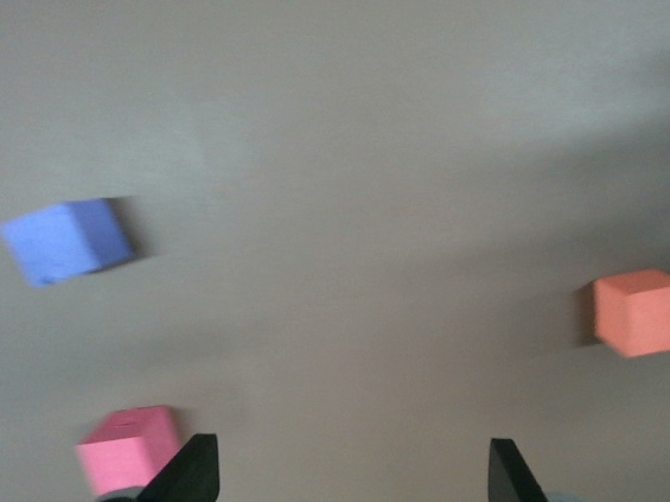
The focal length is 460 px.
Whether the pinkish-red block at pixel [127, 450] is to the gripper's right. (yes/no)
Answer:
No.
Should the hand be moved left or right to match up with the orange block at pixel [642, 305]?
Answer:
Right.
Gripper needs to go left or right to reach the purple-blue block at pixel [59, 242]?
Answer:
Left.
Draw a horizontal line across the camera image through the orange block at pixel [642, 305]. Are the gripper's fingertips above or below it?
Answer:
Below.
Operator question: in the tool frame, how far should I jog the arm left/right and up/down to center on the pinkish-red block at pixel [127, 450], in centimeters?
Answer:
Left by 23.5 centimeters, then down by 11.5 centimeters.
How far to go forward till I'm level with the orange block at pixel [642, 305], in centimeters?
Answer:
24.9 centimeters.
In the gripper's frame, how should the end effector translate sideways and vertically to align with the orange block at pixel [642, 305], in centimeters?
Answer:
Right by 24.2 centimeters, then up by 2.7 centimeters.
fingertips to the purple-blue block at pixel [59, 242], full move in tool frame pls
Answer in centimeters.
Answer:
Left by 26.2 centimeters, then up by 8.2 centimeters, then forward by 22.6 centimeters.
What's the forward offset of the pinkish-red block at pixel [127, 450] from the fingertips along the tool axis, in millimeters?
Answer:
263 millimeters.
